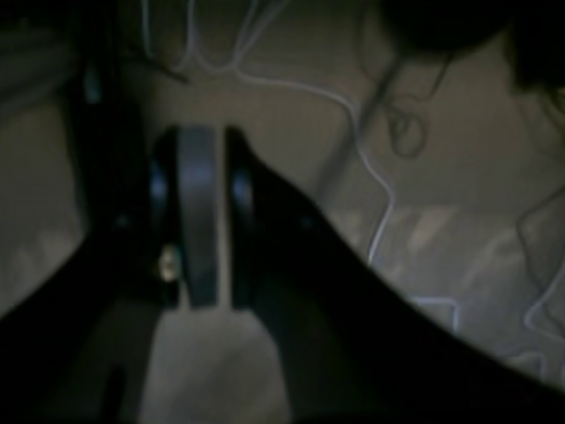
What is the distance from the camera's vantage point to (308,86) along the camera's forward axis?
0.890 ft

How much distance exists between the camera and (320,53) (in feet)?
0.866

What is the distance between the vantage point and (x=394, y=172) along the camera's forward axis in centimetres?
31.2

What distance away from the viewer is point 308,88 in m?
0.272

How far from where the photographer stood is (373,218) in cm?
32.4

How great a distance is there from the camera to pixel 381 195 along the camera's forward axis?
317mm

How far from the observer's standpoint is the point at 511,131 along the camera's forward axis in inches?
12.51

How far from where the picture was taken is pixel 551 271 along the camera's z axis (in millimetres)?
381
